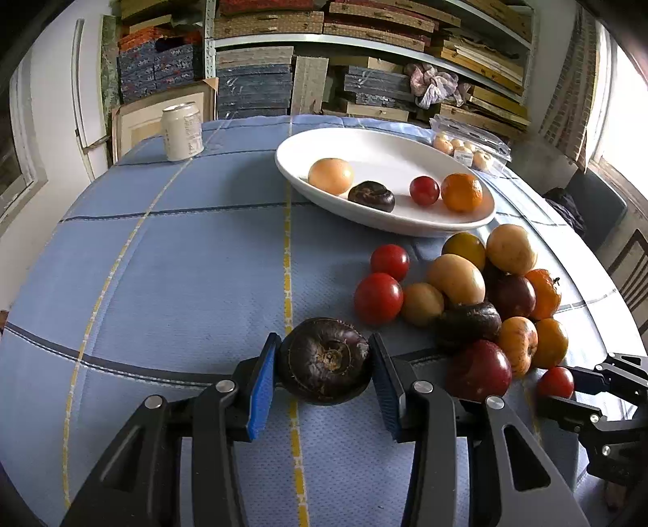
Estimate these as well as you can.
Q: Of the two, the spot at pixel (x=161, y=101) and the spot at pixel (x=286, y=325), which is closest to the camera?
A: spot at pixel (x=286, y=325)
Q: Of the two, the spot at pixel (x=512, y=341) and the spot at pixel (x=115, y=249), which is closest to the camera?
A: spot at pixel (x=512, y=341)
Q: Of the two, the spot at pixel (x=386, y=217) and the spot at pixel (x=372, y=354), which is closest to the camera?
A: spot at pixel (x=372, y=354)
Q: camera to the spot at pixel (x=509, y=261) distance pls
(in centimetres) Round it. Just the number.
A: 14
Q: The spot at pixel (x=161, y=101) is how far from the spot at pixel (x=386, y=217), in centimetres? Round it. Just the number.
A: 139
